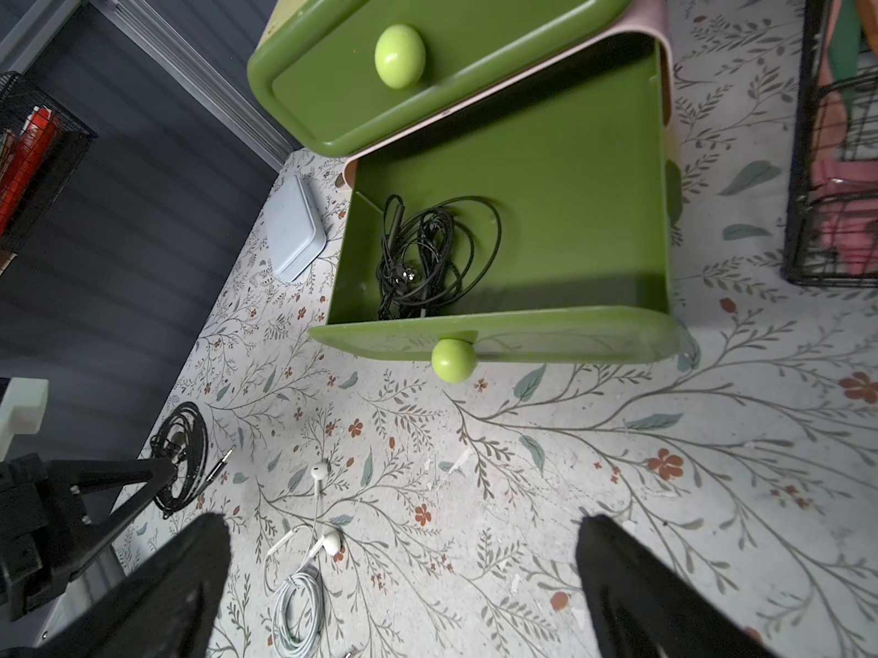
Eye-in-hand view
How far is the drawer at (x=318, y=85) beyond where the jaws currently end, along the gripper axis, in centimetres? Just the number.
17.9
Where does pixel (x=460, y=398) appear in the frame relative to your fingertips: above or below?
Above.
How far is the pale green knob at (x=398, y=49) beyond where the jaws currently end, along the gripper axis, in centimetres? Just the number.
13.9
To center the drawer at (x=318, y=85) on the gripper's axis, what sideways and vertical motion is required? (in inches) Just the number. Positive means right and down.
(-2.0, -4.2)
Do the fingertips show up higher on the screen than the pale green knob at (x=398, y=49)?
Nope.
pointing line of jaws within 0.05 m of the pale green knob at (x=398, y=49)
Nope.
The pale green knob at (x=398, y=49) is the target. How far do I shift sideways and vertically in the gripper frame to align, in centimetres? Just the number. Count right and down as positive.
(-0.5, -11.7)
